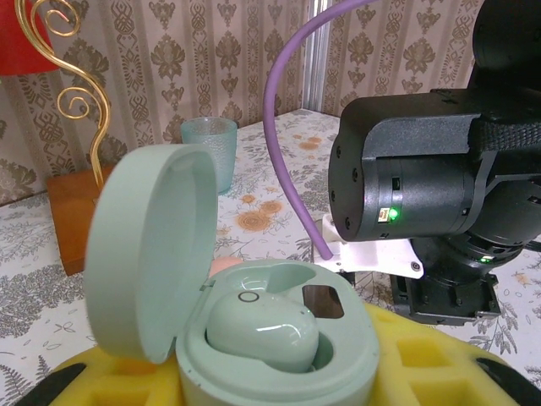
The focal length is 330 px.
<question>Say how far the point at <235, 181> is from the point at <333, 25>. (Unit: mm)</question>
<answer>537 mm or so.</answer>
<question>Is the point at <235, 181> more distant from the camera than 1000 mm? (yes/no)</question>
<answer>No</answer>
<question>Checking: how far is the point at <463, 329> from my camera right now, in mm?</question>
<answer>It's roughly 297 mm from the lens.</answer>
<question>How far from the camera would you say the point at <226, 72> is, in mm?</question>
<answer>The depth is 675 mm.</answer>
<question>Please report the distance between the lens and the point at <232, 99>. (Unit: mm)</question>
<answer>Roughly 713 mm from the viewpoint.</answer>
